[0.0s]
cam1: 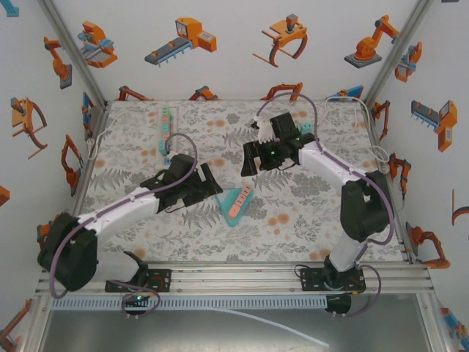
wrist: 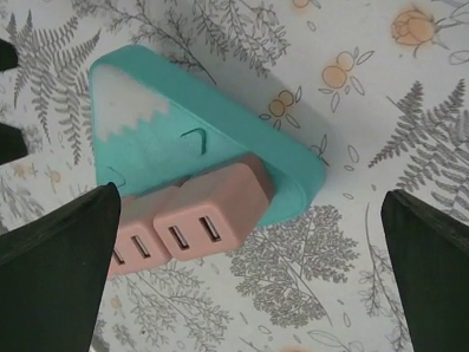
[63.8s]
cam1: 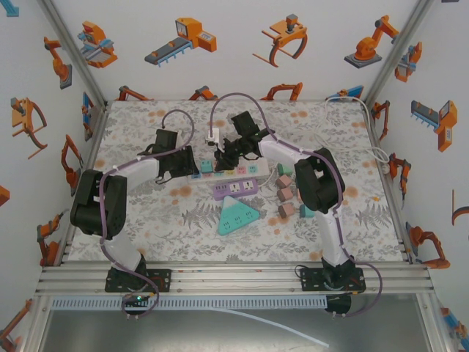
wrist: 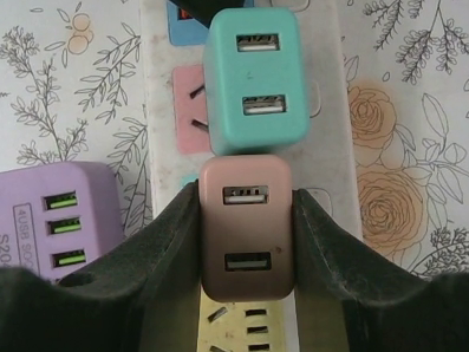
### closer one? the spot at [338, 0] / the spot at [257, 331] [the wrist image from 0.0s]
Of the spot at [338, 0] and the spot at [257, 331], the shallower in depth is the spot at [338, 0].

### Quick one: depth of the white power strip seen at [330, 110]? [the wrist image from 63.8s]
The white power strip seen at [330, 110] is at a depth of 175 millimeters.

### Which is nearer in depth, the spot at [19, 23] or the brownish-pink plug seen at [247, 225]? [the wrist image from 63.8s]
Looking at the spot at [19, 23] and the brownish-pink plug seen at [247, 225], what sits nearer the lens is the brownish-pink plug seen at [247, 225].

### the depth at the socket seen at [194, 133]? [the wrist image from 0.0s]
The z-distance from the camera to the socket seen at [194, 133] is 233 millimeters.

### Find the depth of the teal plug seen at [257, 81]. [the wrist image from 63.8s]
The teal plug seen at [257, 81] lies at roughly 128 millimeters from the camera.

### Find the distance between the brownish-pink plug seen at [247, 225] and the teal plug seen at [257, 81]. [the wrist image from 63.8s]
The brownish-pink plug seen at [247, 225] and the teal plug seen at [257, 81] sit about 40 millimeters from each other.

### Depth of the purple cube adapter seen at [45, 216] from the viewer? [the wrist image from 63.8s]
The image puts the purple cube adapter seen at [45, 216] at a depth of 179 millimeters.

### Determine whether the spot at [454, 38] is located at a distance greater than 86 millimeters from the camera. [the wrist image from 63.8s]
yes

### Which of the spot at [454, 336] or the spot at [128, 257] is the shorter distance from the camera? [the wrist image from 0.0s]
Looking at the spot at [454, 336] and the spot at [128, 257], what sits nearer the lens is the spot at [454, 336].

